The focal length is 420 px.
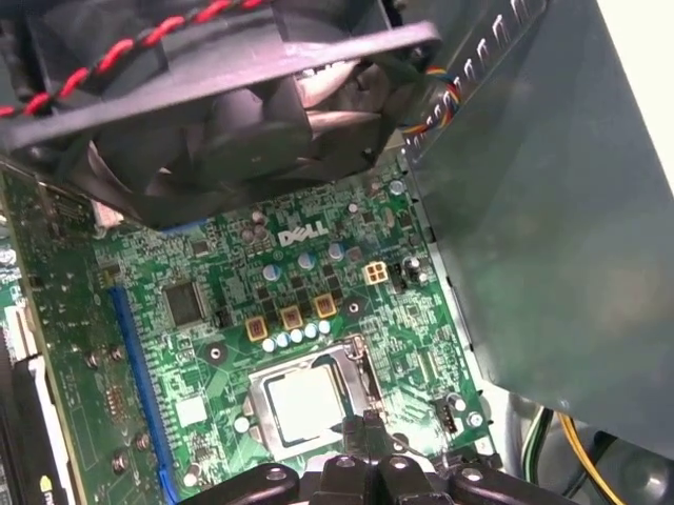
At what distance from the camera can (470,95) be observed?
15.7 centimetres

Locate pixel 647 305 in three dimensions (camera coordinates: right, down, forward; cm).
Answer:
(8.1, 1.3, 10.8)

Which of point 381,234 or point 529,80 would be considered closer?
point 529,80

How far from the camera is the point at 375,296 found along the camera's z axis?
0.741 feet

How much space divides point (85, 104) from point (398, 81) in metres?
0.08

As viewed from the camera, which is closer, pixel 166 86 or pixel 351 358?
pixel 166 86

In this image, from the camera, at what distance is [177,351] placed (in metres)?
0.21

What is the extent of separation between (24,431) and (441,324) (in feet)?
0.61

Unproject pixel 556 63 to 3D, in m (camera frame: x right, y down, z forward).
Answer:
(0.060, -0.053, 0.113)

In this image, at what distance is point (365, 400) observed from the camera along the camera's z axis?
215mm

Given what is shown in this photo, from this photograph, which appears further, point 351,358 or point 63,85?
point 351,358

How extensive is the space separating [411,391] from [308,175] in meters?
0.13

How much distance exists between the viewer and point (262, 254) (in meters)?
0.22

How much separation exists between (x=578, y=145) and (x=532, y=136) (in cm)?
2.0

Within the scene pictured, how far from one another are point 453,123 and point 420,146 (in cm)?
4.1

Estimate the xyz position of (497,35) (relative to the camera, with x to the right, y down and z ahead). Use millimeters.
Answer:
(51, -71, 132)

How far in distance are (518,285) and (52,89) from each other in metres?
0.16

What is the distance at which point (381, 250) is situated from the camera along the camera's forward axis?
0.23 metres

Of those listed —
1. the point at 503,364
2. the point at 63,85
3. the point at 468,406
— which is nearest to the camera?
the point at 63,85

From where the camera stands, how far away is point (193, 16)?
0.08 meters

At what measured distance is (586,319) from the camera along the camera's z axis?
13.4cm

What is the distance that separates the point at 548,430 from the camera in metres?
0.21

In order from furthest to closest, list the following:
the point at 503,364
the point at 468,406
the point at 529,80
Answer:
the point at 468,406
the point at 503,364
the point at 529,80
